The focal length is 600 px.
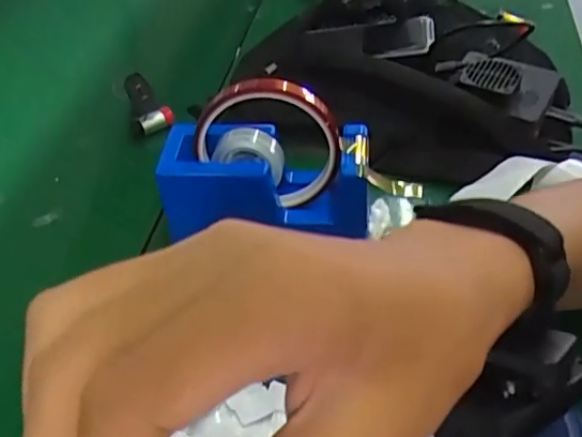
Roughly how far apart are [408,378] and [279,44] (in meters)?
0.395

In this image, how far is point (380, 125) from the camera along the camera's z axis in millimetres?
477

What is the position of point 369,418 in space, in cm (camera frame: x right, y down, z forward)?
(1.9, 4.8, 14.4)

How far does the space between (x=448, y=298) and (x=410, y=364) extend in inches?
0.88

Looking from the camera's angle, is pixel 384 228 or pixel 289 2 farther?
pixel 289 2

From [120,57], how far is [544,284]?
1.262m

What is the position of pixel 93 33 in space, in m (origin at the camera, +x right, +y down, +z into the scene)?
(-0.424, -0.396, 1.293)

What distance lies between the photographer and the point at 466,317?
16.4 cm

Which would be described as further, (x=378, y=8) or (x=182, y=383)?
(x=378, y=8)

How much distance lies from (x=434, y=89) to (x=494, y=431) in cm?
30.8

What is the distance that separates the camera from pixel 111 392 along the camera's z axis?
11.4 centimetres

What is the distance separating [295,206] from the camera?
0.386m

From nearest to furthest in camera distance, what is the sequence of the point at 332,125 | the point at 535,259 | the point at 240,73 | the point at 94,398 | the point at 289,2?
1. the point at 94,398
2. the point at 535,259
3. the point at 332,125
4. the point at 240,73
5. the point at 289,2

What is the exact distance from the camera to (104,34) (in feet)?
4.260

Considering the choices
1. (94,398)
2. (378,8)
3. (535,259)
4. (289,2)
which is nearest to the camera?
(94,398)

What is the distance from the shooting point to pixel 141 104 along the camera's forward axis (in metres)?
0.500

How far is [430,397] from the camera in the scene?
15.6 centimetres

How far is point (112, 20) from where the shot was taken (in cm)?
127.6

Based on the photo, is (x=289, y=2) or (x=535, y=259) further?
(x=289, y=2)

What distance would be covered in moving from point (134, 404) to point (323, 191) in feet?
0.914

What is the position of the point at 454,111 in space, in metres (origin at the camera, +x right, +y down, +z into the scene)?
(0.124, -0.081, 0.459)

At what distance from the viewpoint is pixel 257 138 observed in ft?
1.209
